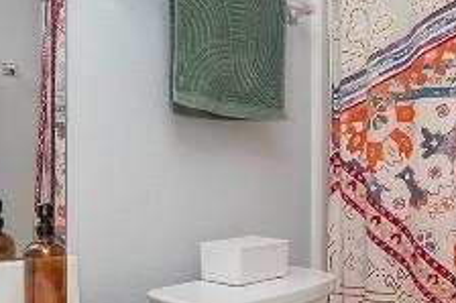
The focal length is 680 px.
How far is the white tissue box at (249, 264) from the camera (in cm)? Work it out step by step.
Edge pixels: (199, 259), (289, 259)
True span ≈ 19.6 cm
Apparent span = 289 - 199 = 90 px
Distance from the camera = focal length * true span / apparent span = 680 * 19.6 / 90 = 148.1 cm
